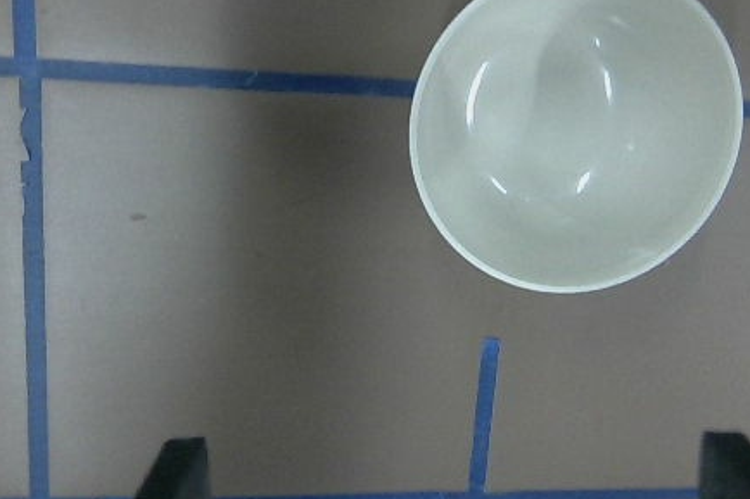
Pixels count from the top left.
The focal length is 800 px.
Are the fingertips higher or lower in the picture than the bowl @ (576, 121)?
lower
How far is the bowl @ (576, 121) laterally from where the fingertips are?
right 94 millimetres
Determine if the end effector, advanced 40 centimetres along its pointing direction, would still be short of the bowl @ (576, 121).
no
